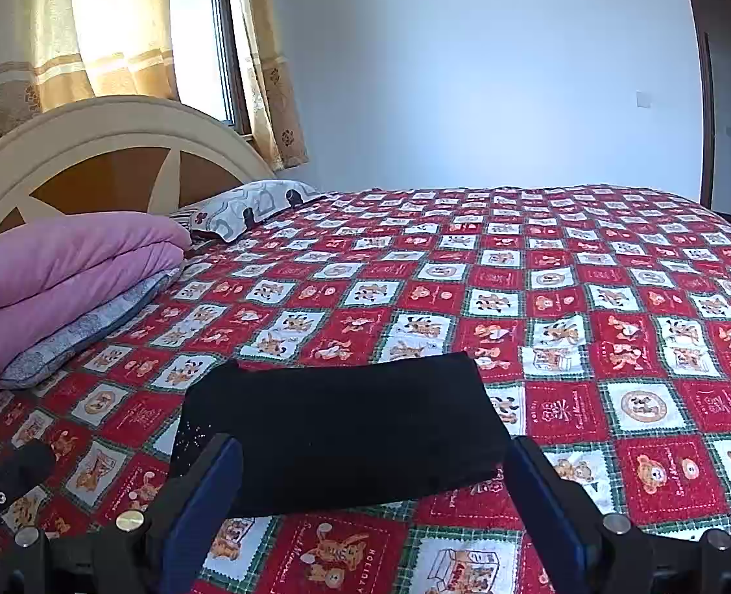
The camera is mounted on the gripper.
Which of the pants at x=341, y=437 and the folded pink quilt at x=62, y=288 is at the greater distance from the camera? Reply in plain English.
Comparing the folded pink quilt at x=62, y=288 and the pants at x=341, y=437, the more distant object is the folded pink quilt.
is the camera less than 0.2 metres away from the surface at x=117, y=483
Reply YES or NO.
NO
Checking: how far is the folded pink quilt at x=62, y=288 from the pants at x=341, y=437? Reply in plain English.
Taking depth into account, the folded pink quilt at x=62, y=288 and the pants at x=341, y=437 are 0.605 metres apart.
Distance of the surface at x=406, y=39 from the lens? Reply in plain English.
The depth at the surface at x=406, y=39 is 1.990 metres.
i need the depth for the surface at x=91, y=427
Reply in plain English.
The camera is separated from the surface at x=91, y=427 by 0.400 metres.
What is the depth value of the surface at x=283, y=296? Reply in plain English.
The surface at x=283, y=296 appears at a camera distance of 0.687 metres.
